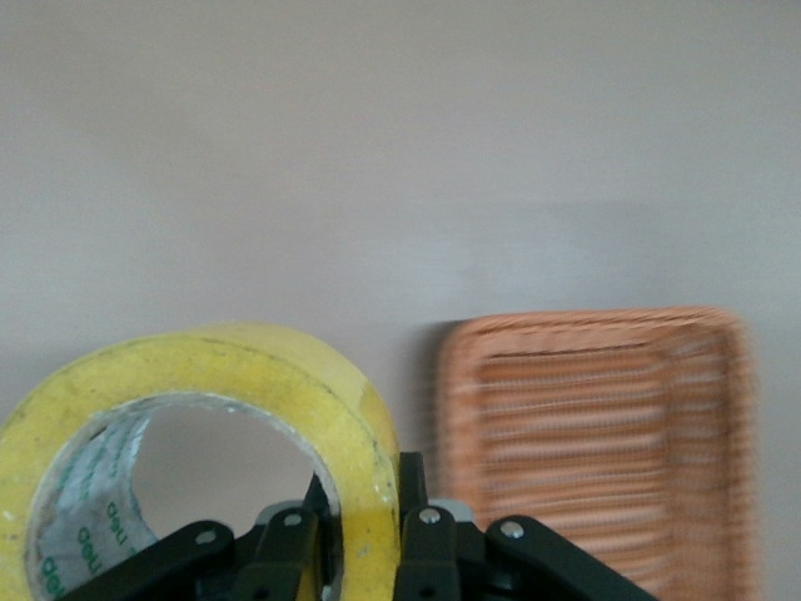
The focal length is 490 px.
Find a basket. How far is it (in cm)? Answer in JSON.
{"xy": [601, 438], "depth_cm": 41.5}
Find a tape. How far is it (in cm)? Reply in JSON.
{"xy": [252, 376], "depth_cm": 11.6}
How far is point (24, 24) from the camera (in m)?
0.366
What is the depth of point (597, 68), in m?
0.430
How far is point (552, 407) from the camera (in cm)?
40.8
